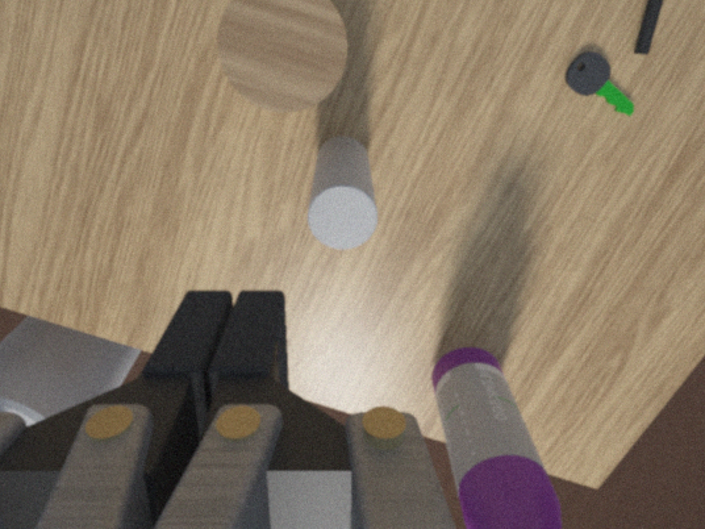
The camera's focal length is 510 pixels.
how far till the fingertips are even with the cylinder at x=342, y=195
A rough figure will do. Tell me briefly.
Around 110 mm forward.
how far till the fingertips are even with the bottle
A rough figure will do. Tell me briefly.
Around 115 mm forward.
how far till the fingertips are even with the key
A rough figure will do. Tell me briefly.
Around 184 mm forward.
how far till the fingertips are even with the cylinder at x=282, y=44
A rough figure will do. Tell me briefly.
Around 138 mm forward.
